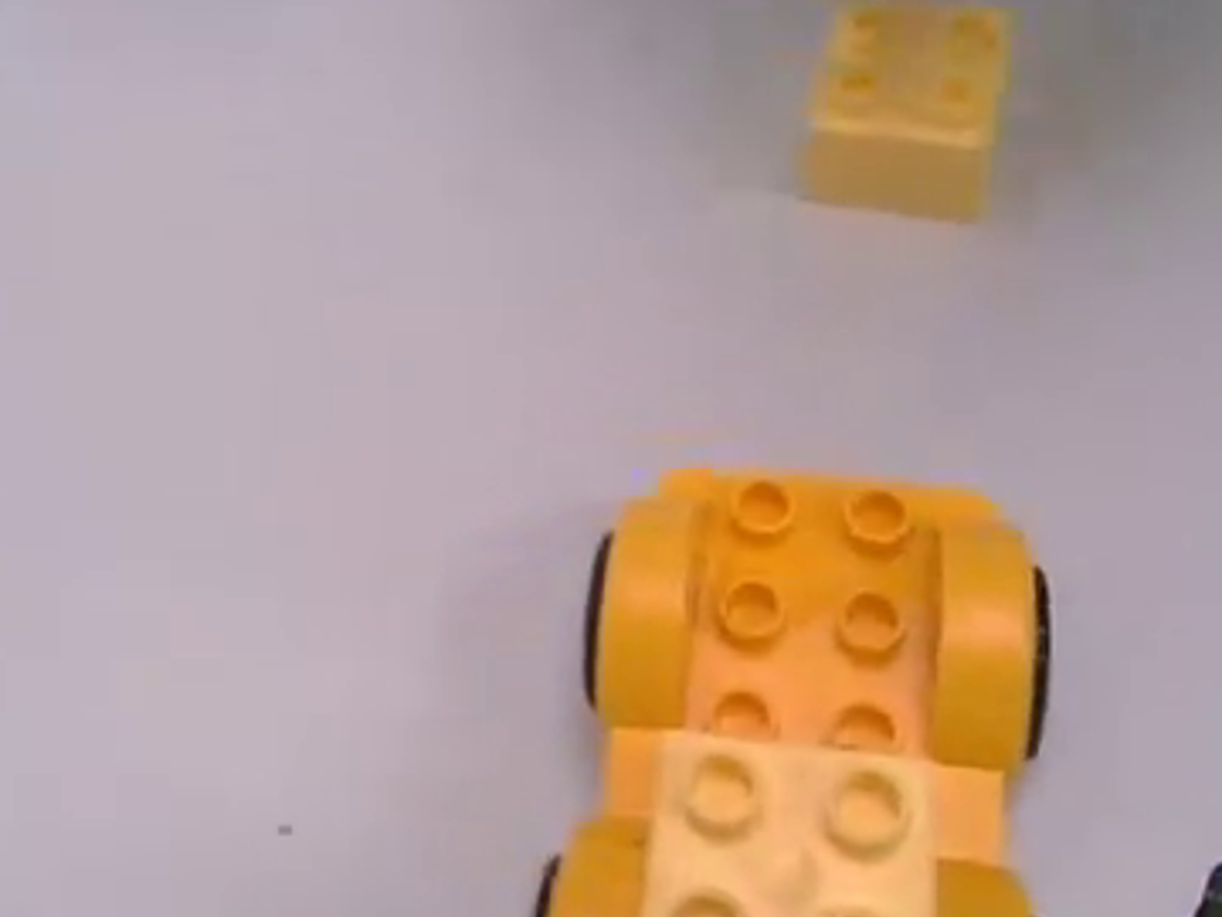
teleop here, will the loose yellow block fit between the pads at 80 millimeters open? (yes/no) yes
